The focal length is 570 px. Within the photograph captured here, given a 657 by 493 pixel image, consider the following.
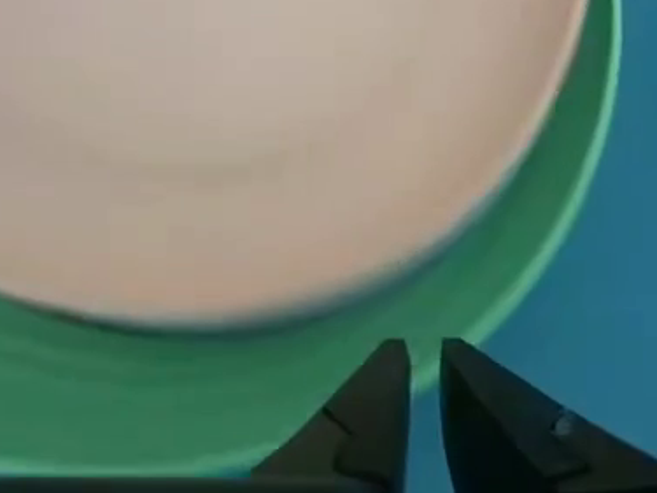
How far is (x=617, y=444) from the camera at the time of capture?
0.207 feet

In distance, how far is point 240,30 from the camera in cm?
16.6

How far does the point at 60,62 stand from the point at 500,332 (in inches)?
5.88

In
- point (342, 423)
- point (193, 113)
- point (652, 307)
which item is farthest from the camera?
point (652, 307)

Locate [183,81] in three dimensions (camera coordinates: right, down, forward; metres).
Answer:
(-0.040, -0.045, 0.162)

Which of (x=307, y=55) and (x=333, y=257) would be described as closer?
(x=333, y=257)

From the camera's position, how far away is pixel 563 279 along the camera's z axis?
0.183m

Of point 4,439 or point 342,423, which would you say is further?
point 4,439

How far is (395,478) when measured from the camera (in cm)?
6.5

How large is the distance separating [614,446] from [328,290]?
7.7cm

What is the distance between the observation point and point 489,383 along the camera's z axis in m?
0.082

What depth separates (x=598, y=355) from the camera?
180 mm

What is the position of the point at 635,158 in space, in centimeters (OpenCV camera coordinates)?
(10.7, -3.1, 19.2)

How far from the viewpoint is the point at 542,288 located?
0.182 meters

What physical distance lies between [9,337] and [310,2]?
120 millimetres

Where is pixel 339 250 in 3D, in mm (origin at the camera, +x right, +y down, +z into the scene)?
(3, 1, 137)

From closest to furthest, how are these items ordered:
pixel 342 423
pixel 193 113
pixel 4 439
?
pixel 342 423 < pixel 4 439 < pixel 193 113

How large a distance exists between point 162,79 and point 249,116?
0.026 meters

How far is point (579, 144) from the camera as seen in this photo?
0.476 feet

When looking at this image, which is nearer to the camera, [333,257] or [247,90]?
[333,257]

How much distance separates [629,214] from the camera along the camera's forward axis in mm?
189

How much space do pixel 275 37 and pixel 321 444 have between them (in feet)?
0.429

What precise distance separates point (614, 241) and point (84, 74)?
170 millimetres
